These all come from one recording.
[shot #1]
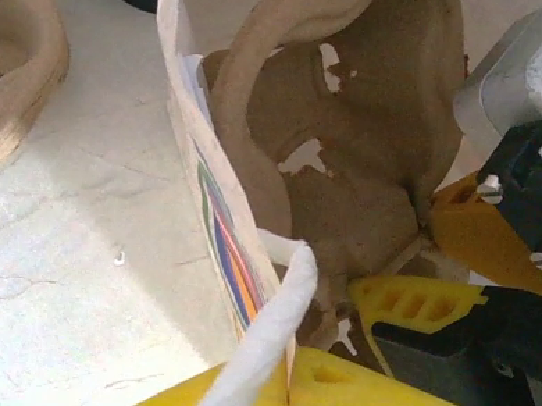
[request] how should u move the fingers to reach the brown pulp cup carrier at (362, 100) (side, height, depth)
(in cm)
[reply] 2.9 right; 0.5 up; 13.2 forward
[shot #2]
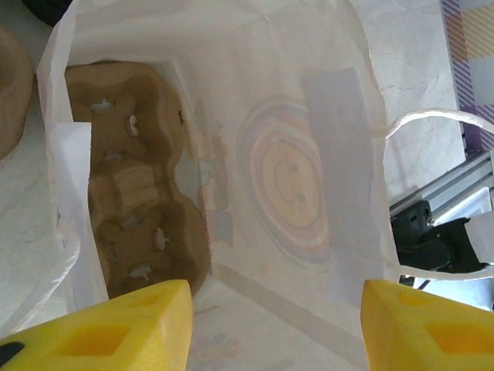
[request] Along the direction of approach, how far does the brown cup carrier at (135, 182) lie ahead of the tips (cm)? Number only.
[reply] 21.7
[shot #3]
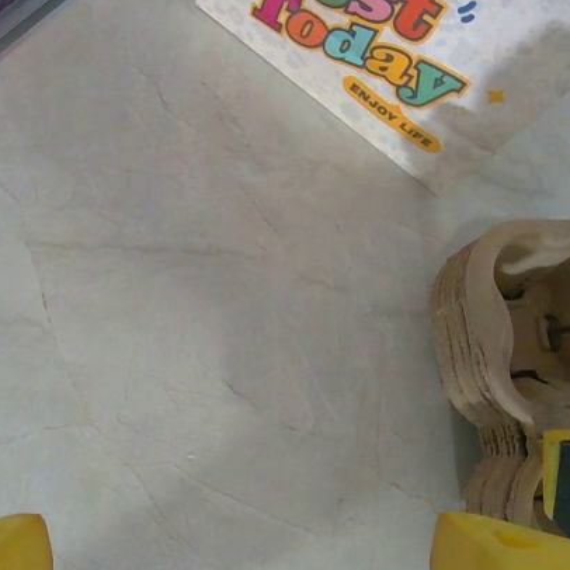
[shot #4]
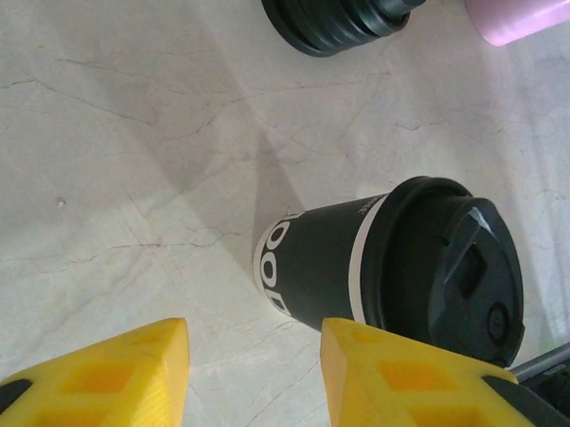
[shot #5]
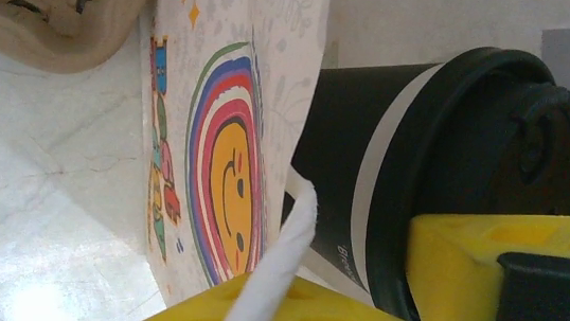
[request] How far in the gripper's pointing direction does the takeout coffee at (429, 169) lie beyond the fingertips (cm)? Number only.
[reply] 1.4
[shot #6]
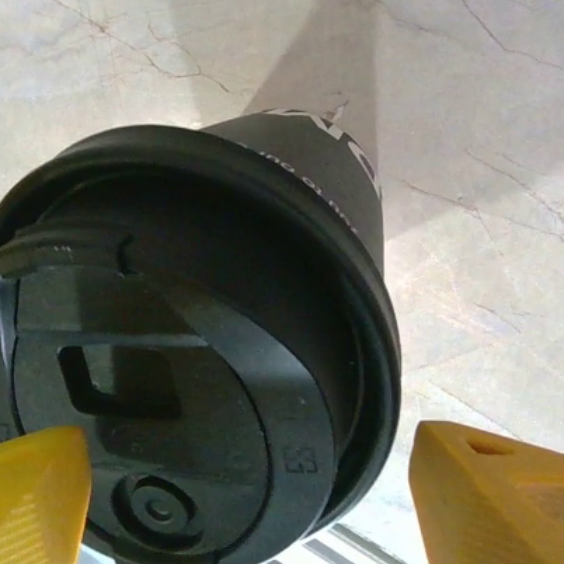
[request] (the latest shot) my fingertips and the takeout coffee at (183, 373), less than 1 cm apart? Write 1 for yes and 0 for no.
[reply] 0
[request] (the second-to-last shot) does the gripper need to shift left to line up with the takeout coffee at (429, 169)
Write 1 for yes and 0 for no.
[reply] 0
